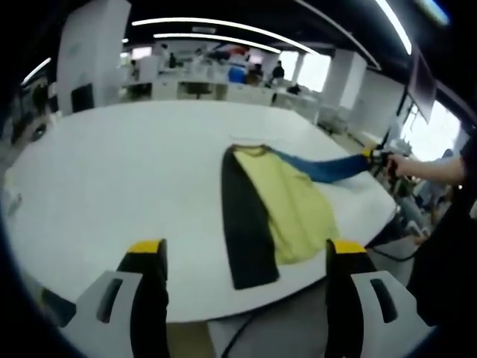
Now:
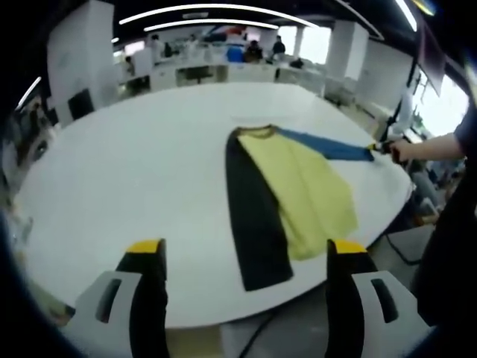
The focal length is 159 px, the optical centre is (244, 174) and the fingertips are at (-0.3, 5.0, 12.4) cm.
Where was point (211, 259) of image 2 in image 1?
[204, 258]
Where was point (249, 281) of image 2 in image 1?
[239, 281]
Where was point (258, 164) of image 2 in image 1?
[252, 179]
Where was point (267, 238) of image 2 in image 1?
[257, 243]
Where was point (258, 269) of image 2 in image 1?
[248, 270]
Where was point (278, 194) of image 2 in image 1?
[268, 206]
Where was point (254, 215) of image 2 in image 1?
[246, 222]
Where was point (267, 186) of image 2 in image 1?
[259, 198]
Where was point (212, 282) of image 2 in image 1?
[204, 279]
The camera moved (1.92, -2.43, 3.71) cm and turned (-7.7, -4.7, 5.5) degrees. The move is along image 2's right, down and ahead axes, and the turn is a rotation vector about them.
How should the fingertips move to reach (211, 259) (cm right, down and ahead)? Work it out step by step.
Match in image 1: (204, 258)
Lens distortion: noticeable, but triangulation still works here
Without the rotation = (204, 258) rotated by (7.7, 4.7, -5.5) degrees = (226, 234)
Disparity in y = 234 - 259 = -25 px
Pixels from centre = 234 - 174 = 60 px
Depth = (focal length * move down - pixels from centre * move ahead) / disparity = (159 * (-2.43) - 60 * 3.71) / (-25) = (-386.37 - 222.6) / (-25) = -608.97 / (-25) = 24.4 cm
Right of the camera ~ -5.9 cm
Down from the camera ~ 14.8 cm
Offset = (right, down, depth) - fingertips = (-5.9, 14.8, 24.4) - (-0.3, 5.0, 12.4) = (-5.6, 9.8, 12.0) cm
Between the fingers? no
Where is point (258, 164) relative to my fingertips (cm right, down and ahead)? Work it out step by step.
Match in image 1: (252, 179)
Lens distortion: small
Without the rotation = (252, 179) rotated by (7.7, 4.7, -5.5) degrees = (265, 156)
Disparity in y = 156 - 164 = -8 px, too small to triangulate
Depth by eye ~ 38.1 cm
Right of the camera = (x - centre x) * depth / focal length = (258 - 244) * 38.1 / 159 = 3.4 cm
Down from the camera = (y - centre y) * depth / focal length = (164 - 174) * 38.1 / 159 = -2.4 cm
Offset = (right, down, depth) - fingertips = (3.4, -2.4, 38.1) - (-0.3, 5.0, 12.4) = (3.7, -7.4, 25.7) cm
Between the fingers? no
